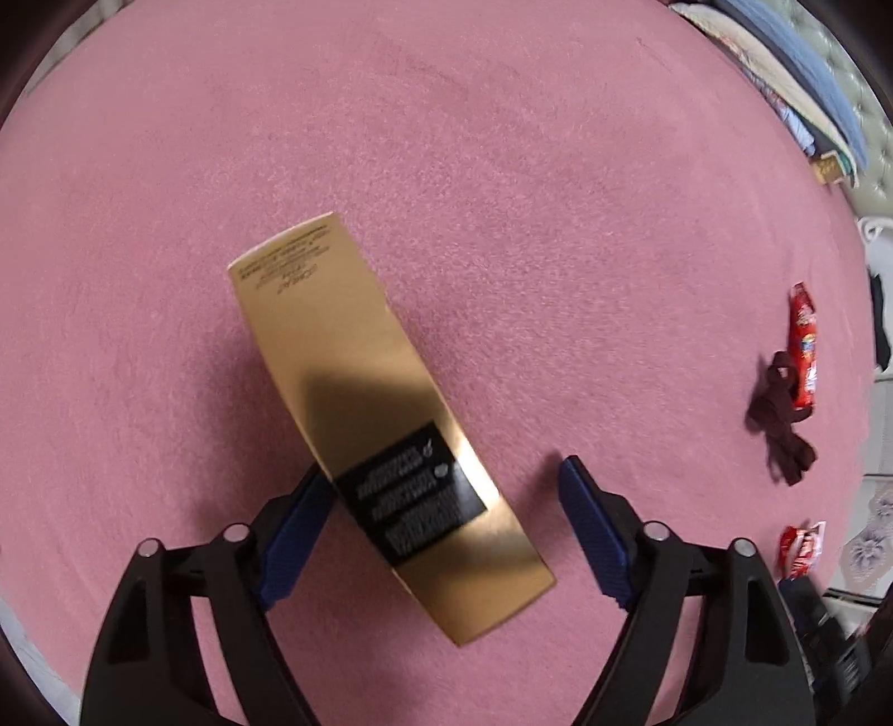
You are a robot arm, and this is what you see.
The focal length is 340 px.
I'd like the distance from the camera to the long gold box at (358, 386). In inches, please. ~3.0in
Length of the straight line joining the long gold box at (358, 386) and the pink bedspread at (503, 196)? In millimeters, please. ~108mm
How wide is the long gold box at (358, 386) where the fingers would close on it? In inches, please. ~1.3in
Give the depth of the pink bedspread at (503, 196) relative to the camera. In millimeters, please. ~134mm
